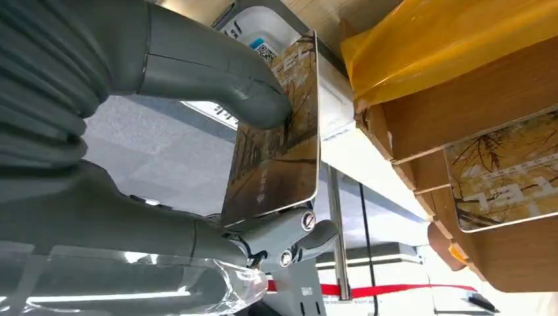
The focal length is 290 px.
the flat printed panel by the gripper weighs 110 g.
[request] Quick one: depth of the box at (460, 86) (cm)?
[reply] 13.1cm
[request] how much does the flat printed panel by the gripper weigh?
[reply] it weighs 110 g.
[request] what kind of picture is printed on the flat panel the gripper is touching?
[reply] it has a brownish scene with trees printed on it.
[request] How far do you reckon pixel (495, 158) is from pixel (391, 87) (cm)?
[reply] 4.9cm
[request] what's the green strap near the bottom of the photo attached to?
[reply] the strap-like strip near the bottom is actually red, not green, and it's not clear what it's attached to.
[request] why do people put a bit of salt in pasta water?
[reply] it seasons the pasta while it cooks.
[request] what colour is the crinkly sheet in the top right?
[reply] it's a yellow-orange colour.
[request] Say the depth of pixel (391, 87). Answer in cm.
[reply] 12.5cm
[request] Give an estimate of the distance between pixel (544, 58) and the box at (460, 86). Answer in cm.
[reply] 2.9cm
